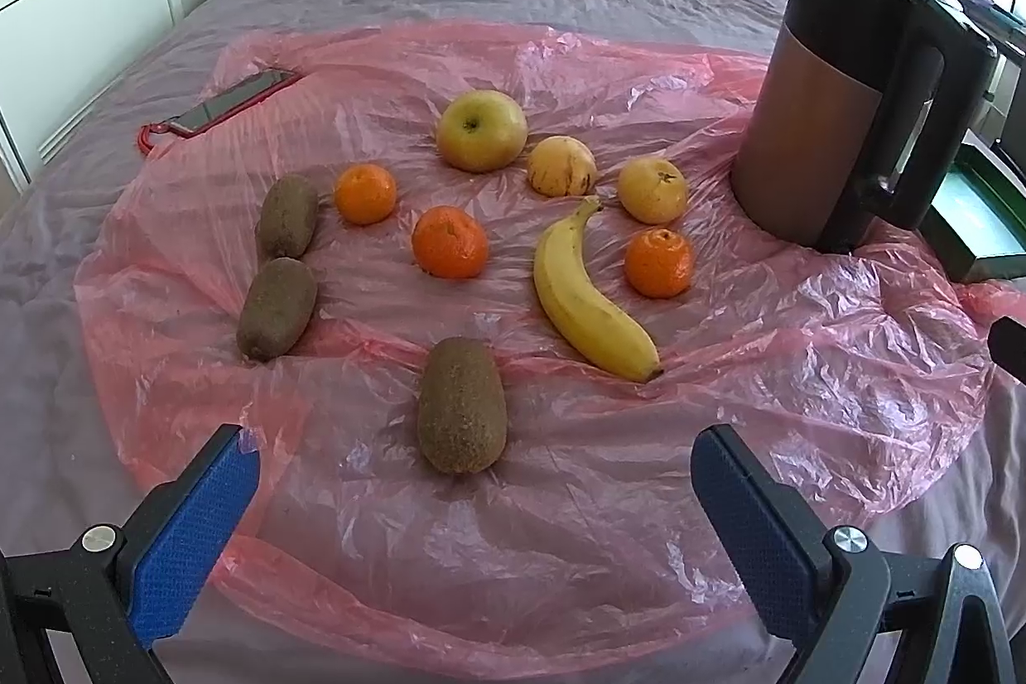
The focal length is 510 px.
**To move the phone farther from the frame's centre, would a right or left pan of the camera help?
1. right
2. left**
1

**Reading the image from its top edge downward, does the yellow-green apple come before the banana?
1. yes
2. no**
1

**Suppose the phone got nudged directly toward the banana. Would it move to the left or right in the image?
1. left
2. right**
2

**If this scene were split into depth-ordered layers for compositing, would the layer for the phone sit above the layer for the banana?
1. no
2. yes**
1

**Suppose a leash fixed at the camera lets a toy go as far as the banana at most. Could the toy get to the phone?
1. no
2. yes**
1

